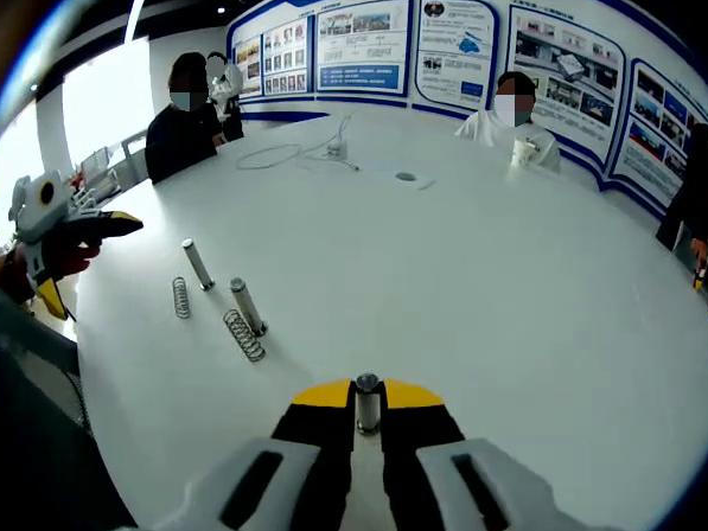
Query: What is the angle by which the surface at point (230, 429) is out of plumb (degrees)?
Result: 90
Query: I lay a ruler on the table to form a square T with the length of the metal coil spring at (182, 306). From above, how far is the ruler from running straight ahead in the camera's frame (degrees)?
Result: 54
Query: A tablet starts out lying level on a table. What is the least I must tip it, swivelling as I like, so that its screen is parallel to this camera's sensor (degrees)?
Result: 48
